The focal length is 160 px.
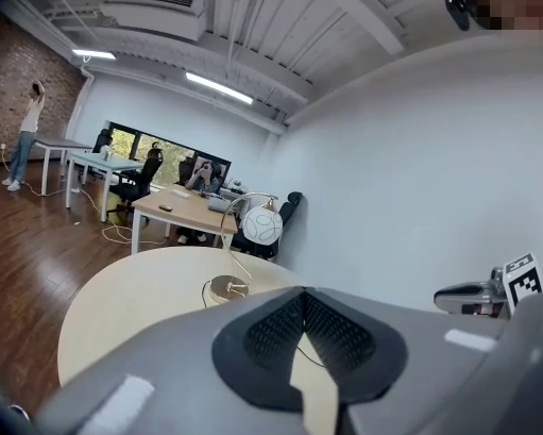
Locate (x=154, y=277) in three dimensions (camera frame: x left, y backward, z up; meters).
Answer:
(0.424, -0.513, -0.213)

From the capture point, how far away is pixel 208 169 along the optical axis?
2002 millimetres

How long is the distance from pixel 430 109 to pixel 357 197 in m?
0.837

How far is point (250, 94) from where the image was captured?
3.046 metres

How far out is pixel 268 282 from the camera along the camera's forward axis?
0.746 metres

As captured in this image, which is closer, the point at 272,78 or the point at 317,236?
the point at 317,236

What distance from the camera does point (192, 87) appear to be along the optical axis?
267.0 centimetres

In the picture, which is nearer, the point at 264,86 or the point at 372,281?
the point at 372,281

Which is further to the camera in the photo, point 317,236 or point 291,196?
point 291,196

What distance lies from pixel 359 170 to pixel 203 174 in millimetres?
1801

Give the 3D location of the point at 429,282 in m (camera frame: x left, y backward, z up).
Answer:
(-0.755, -0.531, -0.335)

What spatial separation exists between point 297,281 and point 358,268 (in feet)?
1.534

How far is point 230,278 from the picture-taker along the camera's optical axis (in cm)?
63.9

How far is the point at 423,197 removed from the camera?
0.648 metres

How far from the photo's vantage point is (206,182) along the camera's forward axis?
2020 mm

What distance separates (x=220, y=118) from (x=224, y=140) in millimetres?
554

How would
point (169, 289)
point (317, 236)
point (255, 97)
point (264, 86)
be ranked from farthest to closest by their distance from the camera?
point (255, 97) → point (264, 86) → point (317, 236) → point (169, 289)

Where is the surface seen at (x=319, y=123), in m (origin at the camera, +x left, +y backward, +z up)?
(-0.629, -1.944, 1.298)

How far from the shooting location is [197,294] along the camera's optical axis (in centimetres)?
52.6

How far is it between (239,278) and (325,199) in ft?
3.608

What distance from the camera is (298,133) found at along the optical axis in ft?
8.289

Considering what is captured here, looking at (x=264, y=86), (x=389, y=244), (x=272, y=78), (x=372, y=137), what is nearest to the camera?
(x=389, y=244)

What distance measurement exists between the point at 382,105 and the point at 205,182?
211.5cm
